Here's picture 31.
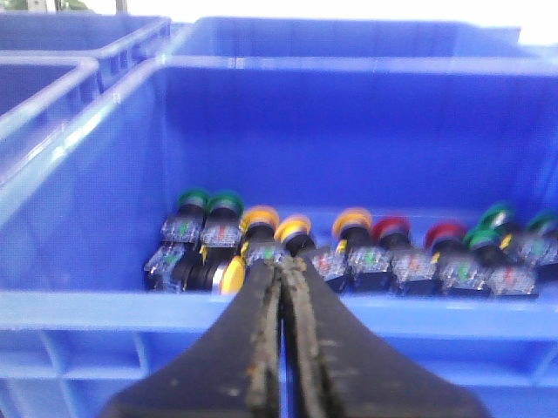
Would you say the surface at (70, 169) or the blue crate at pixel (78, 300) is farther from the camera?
surface at (70, 169)
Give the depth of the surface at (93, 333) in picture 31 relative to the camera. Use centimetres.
14.0
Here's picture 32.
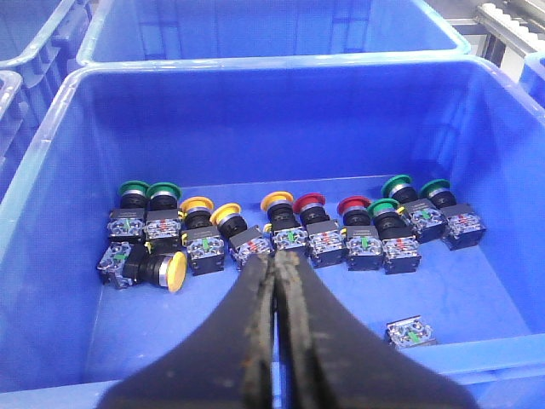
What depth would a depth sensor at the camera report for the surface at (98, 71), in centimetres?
40.4
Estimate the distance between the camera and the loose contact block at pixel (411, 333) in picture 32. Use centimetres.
36.0
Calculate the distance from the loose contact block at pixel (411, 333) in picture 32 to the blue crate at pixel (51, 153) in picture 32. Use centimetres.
32.6
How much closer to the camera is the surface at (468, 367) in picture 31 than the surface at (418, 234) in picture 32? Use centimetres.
29.8
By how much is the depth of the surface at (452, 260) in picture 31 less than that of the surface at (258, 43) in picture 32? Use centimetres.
35.5
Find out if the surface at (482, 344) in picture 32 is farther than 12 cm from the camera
Yes
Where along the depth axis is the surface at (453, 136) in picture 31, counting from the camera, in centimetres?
43.7
